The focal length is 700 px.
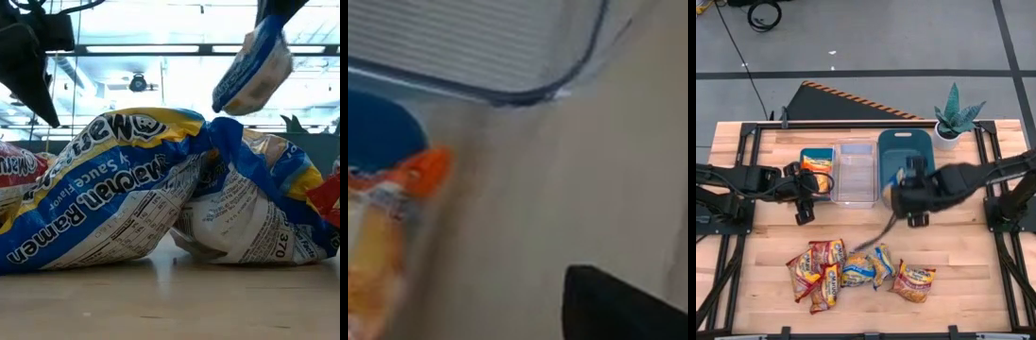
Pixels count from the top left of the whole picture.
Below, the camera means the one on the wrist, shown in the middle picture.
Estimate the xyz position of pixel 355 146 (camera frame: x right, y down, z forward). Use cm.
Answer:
(-4.7, -0.7, 20.0)

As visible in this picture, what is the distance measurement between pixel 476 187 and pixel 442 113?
0.030 m

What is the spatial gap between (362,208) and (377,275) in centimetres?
1.6

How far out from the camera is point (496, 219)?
9.73 inches

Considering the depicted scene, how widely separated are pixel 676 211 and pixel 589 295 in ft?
0.524

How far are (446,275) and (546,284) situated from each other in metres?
0.034

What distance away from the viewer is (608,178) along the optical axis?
0.253 meters

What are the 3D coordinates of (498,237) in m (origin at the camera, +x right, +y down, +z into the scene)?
(-0.008, 0.023, 0.246)

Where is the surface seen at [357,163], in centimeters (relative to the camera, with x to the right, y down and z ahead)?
(-4.7, -0.2, 20.3)

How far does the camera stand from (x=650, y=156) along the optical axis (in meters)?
0.255

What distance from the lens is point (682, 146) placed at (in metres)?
0.257

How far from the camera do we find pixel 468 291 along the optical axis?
0.791ft

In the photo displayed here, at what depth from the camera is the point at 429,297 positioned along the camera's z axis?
24.0 cm

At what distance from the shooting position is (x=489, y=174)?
0.251 meters

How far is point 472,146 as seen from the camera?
0.829ft

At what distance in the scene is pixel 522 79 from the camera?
10.20 inches

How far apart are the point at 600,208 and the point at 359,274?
0.360ft
